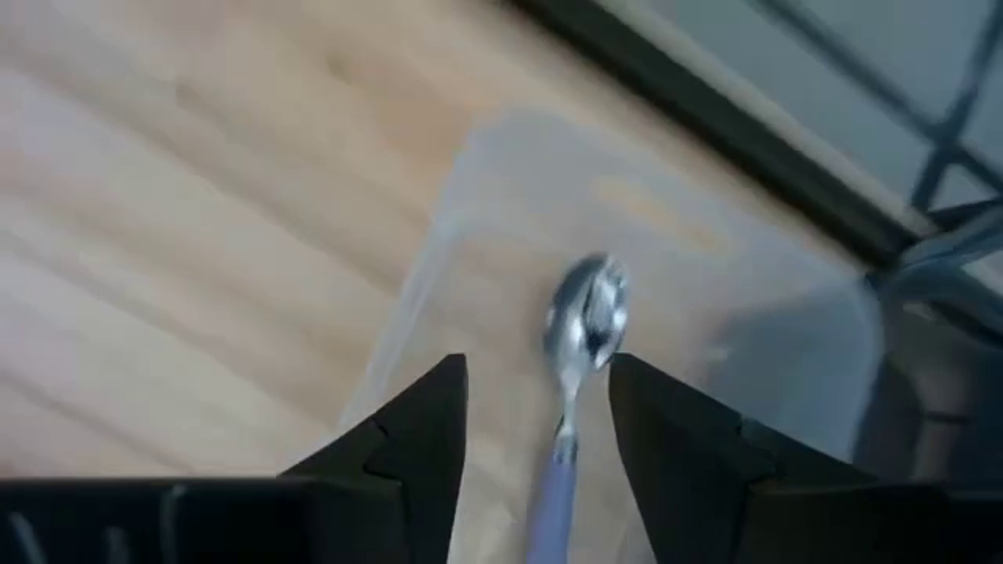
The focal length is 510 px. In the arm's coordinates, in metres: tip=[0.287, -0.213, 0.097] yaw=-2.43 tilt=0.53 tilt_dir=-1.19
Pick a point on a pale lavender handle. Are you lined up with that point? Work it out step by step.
Pale lavender handle: at (554, 509)
Where the gripper would land: (477, 362)
Offset right in the picture: about 0.033 m
Offset up in the picture: about -0.060 m
Picture right, in the arm's axes = (cos(yaw), sin(yaw)) = (cos(-2.43), sin(-2.43)) = (-0.757, -0.653)
Picture up, in the arm's axes = (-sin(yaw), cos(yaw)) = (0.653, -0.757)
Move = offset right * picture right + offset up * picture up = 0.033 * (-0.757, -0.653) + (-0.060) * (0.653, -0.757) = (-0.064, 0.024) m
New position = tip + move = (0.287, -0.213) + (-0.064, 0.024) = (0.223, -0.189) m
Distance to move = sqrt((-0.064)^2 + 0.024^2) = 0.068 m
Lined up (within 0.02 m)? 0.068 >= 0.02, so no
